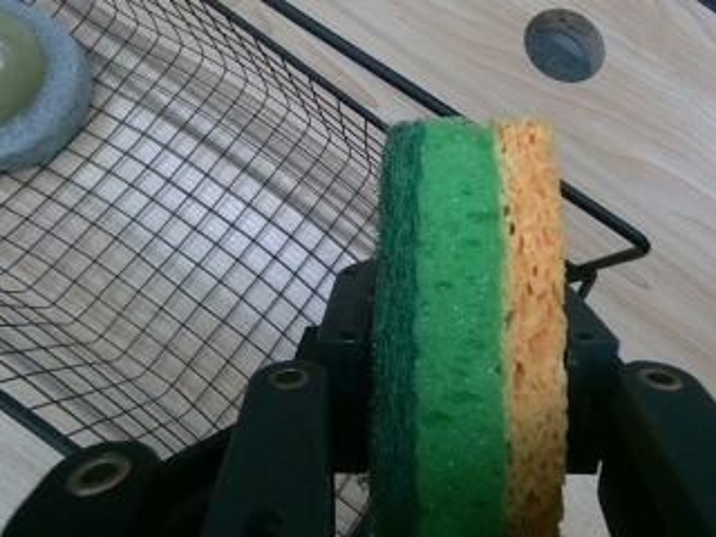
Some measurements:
Question: the sponge seen at (473,303) further from lens than the grey disc seen at (564,41)
Reply YES or NO.
Answer: NO

Question: Let me check the distance from the grey disc seen at (564,41) to the sponge seen at (473,303). Use centimetres.
Answer: 28.7 centimeters

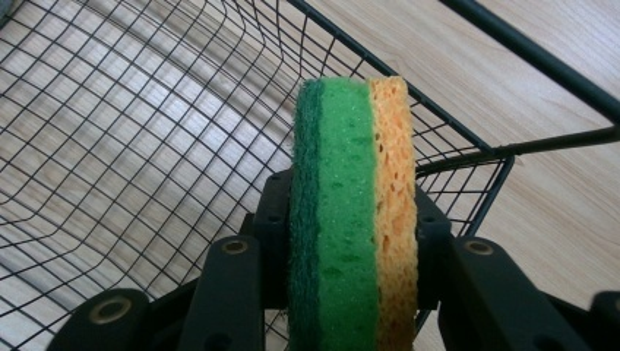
Question: point (358,122) further from lens than point (458,126)
Reply YES or NO.
Answer: NO

Question: Let me check the distance from the sponge seen at (354,182) to point (554,272). Use centimetres.
Answer: 19.6 centimeters

